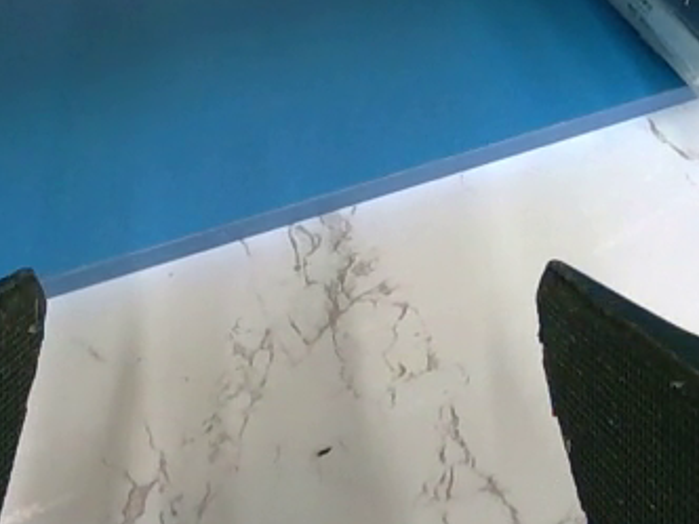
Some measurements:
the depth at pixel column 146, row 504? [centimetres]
20.2
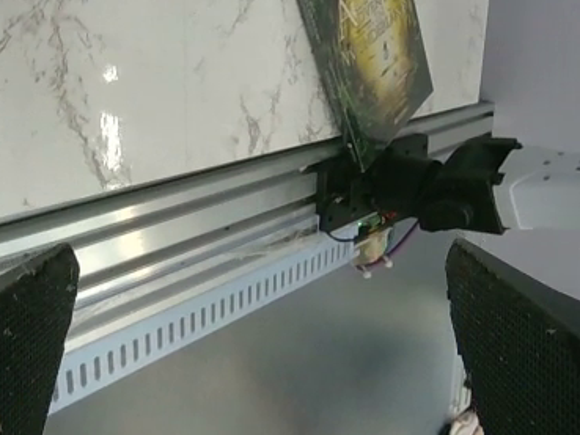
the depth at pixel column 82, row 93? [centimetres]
36.8
